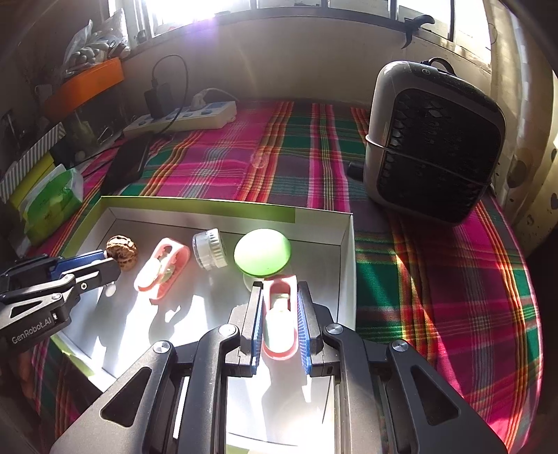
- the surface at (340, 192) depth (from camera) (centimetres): 19.7
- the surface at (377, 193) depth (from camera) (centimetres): 16.8
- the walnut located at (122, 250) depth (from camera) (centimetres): 14.4
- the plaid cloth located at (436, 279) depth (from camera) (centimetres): 13.4
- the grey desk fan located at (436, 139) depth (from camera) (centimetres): 11.2
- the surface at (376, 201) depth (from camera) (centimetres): 17.7
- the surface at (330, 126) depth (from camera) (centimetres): 29.8
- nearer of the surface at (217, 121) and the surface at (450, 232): surface at (450, 232)
